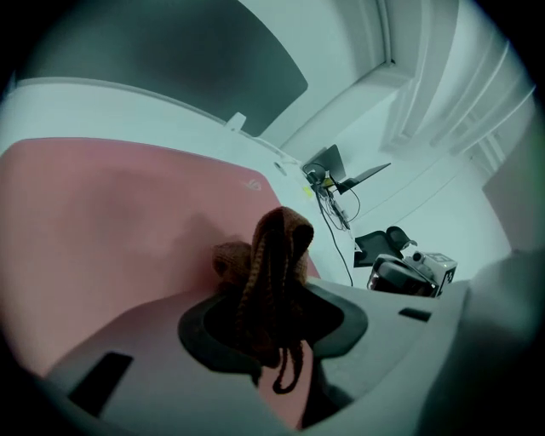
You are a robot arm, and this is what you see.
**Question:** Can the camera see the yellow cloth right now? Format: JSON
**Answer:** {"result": false}

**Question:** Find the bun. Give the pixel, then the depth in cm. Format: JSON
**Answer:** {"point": null, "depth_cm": null}

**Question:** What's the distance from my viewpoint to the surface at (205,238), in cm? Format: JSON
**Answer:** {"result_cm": 12.4}

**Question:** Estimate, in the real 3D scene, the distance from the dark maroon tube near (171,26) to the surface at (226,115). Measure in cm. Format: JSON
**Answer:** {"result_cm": null}

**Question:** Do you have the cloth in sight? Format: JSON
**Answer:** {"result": true}

